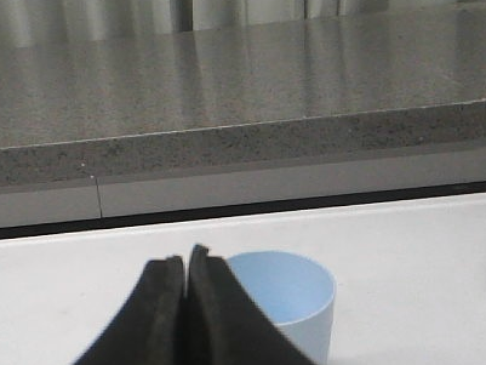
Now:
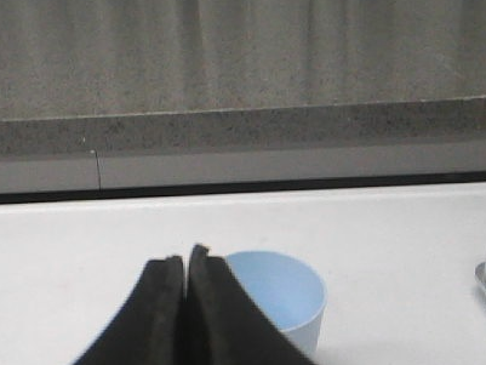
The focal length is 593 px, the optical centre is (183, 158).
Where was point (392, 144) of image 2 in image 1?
[396, 156]
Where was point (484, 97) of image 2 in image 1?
[485, 101]
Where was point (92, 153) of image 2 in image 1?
[92, 179]
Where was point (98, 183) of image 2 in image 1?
[100, 213]
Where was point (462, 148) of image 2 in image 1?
[468, 156]
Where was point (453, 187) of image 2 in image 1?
[463, 196]
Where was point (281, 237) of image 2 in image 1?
[289, 252]
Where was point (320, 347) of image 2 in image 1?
[332, 357]
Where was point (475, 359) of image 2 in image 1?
out of view
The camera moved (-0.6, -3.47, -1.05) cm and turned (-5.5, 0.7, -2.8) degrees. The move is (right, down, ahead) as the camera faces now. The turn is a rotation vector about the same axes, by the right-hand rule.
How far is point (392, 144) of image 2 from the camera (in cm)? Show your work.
Match in image 1: (396, 156)
Lens distortion: small
Without the rotation = (396, 156) rotated by (5.5, -0.7, 2.8) degrees = (390, 109)
Parallax in y = 109 - 144 = -35 px
Pixels from centre = 109 - 158 = -49 px
Depth = (focal length * move down - pixels from centre * move ahead) / parallax = (593 * (-3.47) - (-49) * (-1.05)) / (-35) = (-2057.71 - 51.45) / (-35) = -2109.16 / (-35) = 60.3 cm
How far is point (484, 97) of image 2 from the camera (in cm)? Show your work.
Match in image 1: (485, 101)
Lens distortion: small
Without the rotation = (485, 101) rotated by (5.5, -0.7, 2.8) degrees = (484, 58)
Parallax in y = 58 - 97 = -39 px
Pixels from centre = 58 - 158 = -100 px
Depth = (focal length * move down - pixels from centre * move ahead) / parallax = (593 * (-3.47) - (-100) * (-1.05)) / (-39) = (-2057.71 - 105) / (-39) = -2162.71 / (-39) = 55.5 cm
